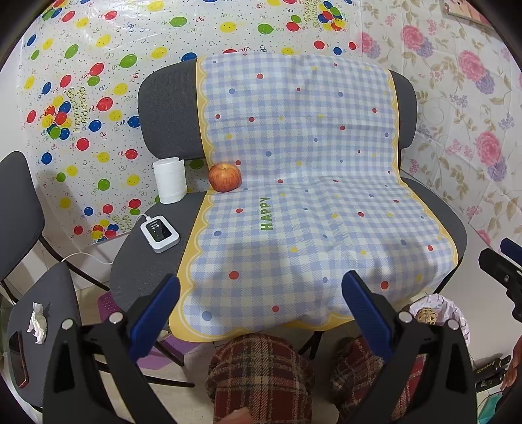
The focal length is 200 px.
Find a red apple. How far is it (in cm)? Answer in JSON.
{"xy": [223, 175], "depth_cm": 46.8}
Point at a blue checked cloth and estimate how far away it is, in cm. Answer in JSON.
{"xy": [321, 205], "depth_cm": 42.1}
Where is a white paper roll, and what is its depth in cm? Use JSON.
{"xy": [169, 171], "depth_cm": 43.2}
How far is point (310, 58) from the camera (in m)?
0.39
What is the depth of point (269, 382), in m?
0.20
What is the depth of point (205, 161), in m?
0.64
